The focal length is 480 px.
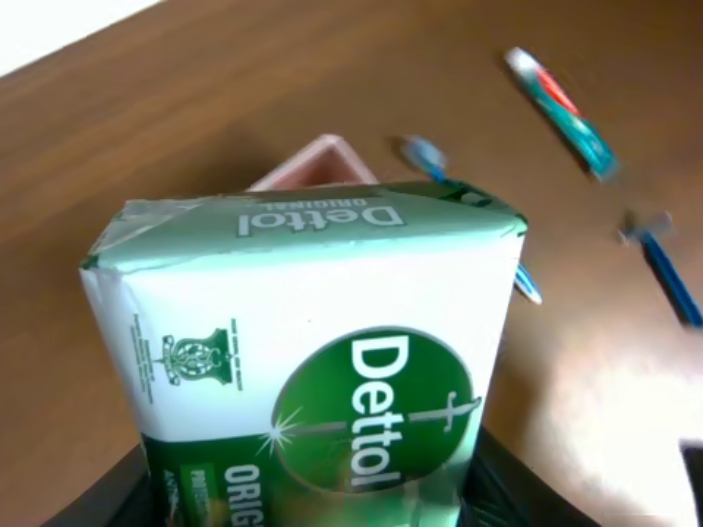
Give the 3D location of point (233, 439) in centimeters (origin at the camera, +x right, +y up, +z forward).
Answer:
(-1.6, -2.4, 6.4)

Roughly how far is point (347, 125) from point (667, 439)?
1.377 feet

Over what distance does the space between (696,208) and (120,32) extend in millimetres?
602

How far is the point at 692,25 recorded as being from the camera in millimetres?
533

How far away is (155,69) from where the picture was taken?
1.483 feet

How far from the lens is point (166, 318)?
55 millimetres

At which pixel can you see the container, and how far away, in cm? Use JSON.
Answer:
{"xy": [321, 152], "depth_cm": 36.7}

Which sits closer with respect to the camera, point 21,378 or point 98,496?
point 98,496

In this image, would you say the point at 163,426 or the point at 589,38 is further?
the point at 589,38

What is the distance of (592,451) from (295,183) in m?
0.359

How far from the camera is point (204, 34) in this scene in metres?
0.465

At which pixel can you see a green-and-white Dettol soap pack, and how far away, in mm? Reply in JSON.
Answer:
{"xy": [308, 352], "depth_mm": 60}

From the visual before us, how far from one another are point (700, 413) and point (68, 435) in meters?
0.572

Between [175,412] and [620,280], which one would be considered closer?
[175,412]

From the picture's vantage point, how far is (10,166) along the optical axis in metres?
0.419

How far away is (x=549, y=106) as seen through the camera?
0.484m

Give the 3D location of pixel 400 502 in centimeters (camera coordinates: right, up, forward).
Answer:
(0.8, -3.8, 7.5)

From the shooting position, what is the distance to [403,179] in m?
0.465

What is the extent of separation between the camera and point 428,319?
6.2cm
